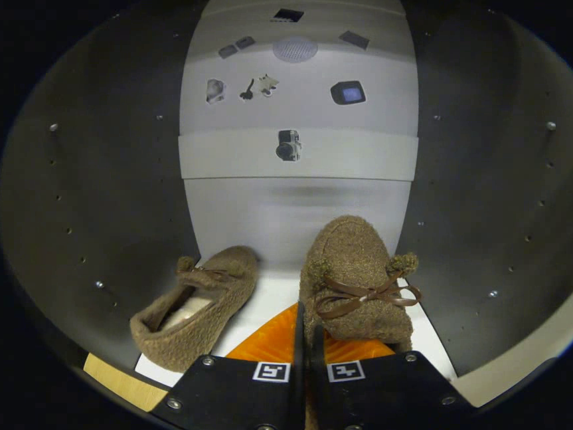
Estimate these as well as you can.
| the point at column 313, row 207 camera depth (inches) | 13.1 |
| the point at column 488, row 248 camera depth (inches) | 5.2 |
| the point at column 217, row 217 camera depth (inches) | 13.6 |
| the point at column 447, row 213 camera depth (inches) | 8.2 |
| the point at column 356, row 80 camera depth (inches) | 9.9 |
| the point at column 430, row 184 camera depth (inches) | 9.8 |
